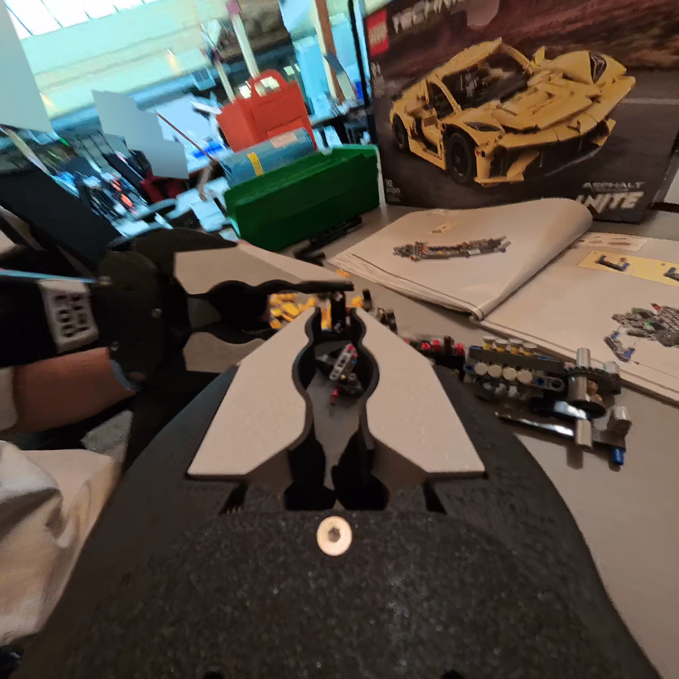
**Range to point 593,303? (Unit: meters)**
Its depth is about 0.24 meters.

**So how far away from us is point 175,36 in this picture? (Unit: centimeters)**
Close to 479 centimeters.

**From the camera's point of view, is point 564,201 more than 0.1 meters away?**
yes

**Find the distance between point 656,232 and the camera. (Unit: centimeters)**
I'd estimate 29 centimeters.

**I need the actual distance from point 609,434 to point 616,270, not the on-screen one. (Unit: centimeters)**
Around 18 centimeters, point to point.

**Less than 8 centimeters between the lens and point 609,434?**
no

